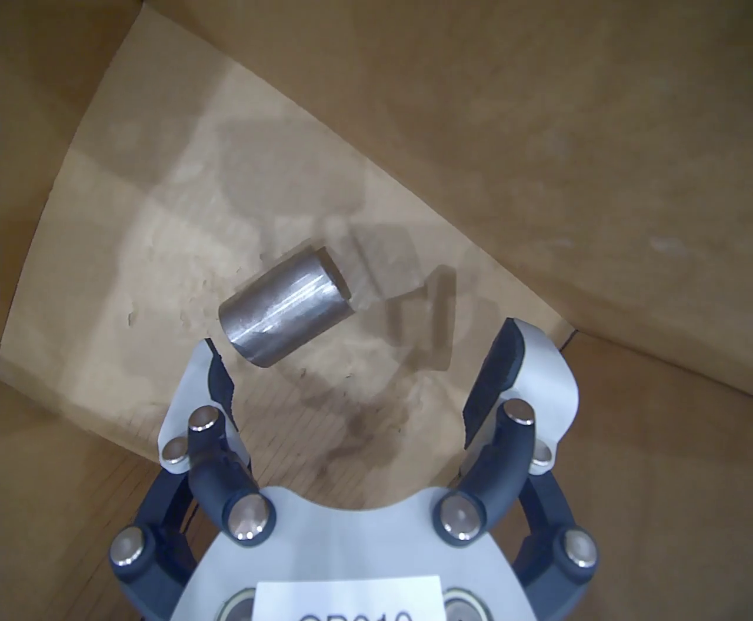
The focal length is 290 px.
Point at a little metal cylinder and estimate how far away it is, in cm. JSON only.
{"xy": [285, 307], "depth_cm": 12.0}
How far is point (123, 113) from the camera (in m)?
0.124
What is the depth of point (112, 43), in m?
0.112
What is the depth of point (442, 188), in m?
0.119
